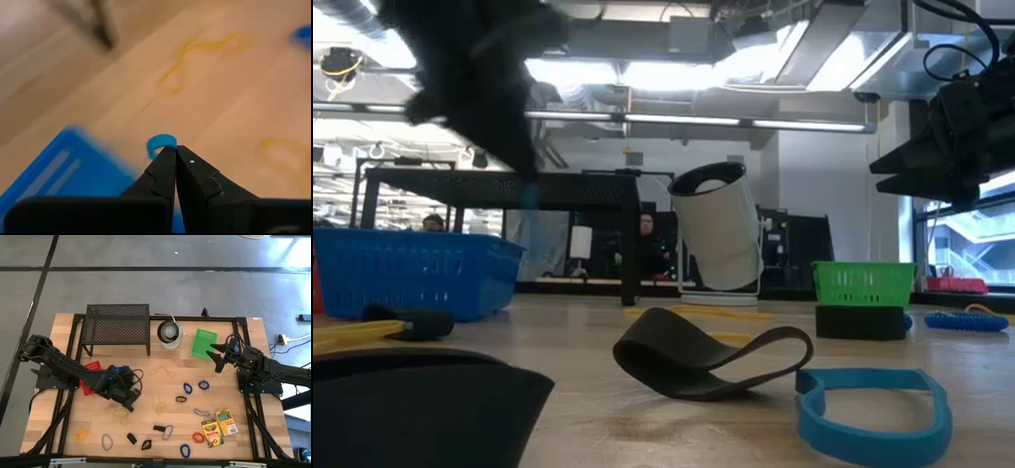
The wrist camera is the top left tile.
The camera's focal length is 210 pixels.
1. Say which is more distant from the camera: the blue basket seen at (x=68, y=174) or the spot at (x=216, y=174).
The blue basket seen at (x=68, y=174).
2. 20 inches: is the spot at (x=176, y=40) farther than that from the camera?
no
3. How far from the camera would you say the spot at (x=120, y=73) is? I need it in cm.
Somewhere near 26.0 centimetres.
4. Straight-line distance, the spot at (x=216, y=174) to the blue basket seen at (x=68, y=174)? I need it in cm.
roughly 17.7 centimetres
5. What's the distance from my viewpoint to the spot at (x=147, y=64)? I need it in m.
That's 0.264 metres.
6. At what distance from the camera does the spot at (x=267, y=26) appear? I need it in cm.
About 28.3 centimetres.
